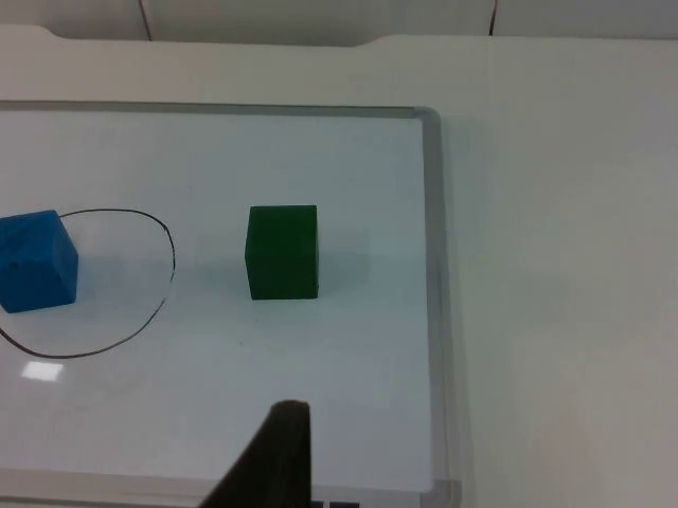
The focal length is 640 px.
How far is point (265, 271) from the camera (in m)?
0.444
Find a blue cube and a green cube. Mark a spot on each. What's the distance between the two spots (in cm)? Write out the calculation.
Blue cube: at (37, 261), depth ~ 43.7 cm
Green cube: at (283, 253), depth ~ 43.4 cm
Offset across the image ~ 16.5 cm
Depth offset = 43.7 - 43.4 = 0.3 cm
Distance = sqrt(offset across the image**2 + depth offset**2) = sqrt(16.5**2 + 0.3**2) = 16.5 cm
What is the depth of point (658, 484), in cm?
37.5
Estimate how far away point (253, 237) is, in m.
0.444
